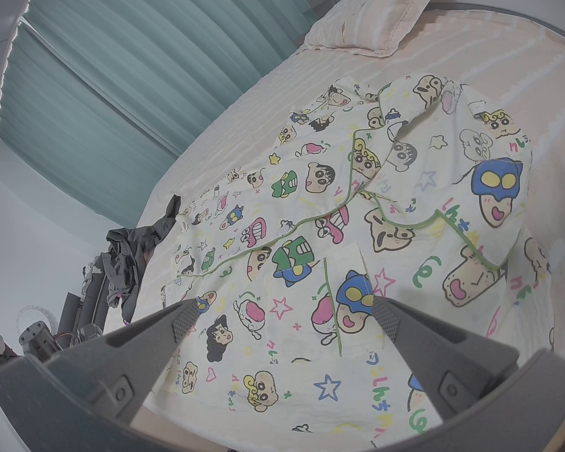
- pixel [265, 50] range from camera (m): 1.0
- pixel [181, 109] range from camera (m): 1.2
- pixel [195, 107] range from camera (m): 1.3
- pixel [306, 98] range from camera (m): 0.4
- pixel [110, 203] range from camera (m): 1.8
